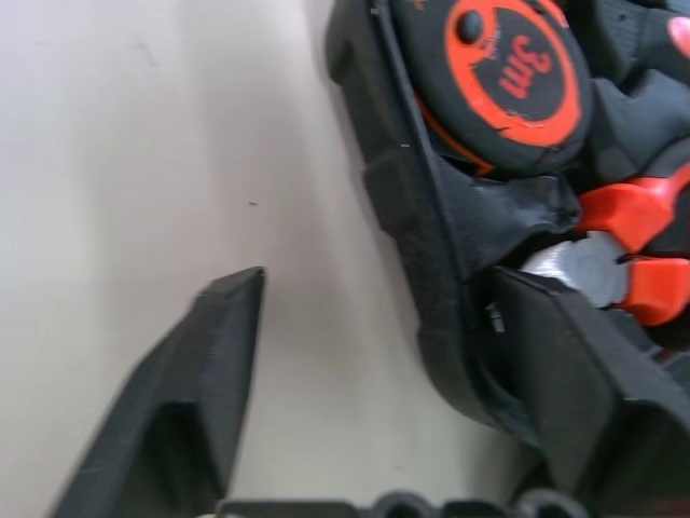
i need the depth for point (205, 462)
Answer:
around 2.6 inches
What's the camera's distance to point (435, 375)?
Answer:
around 4.4 inches
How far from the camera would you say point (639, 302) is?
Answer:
around 4.7 inches
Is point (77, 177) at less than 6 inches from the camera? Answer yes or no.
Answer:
yes
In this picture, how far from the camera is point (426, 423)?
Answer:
around 4.5 inches
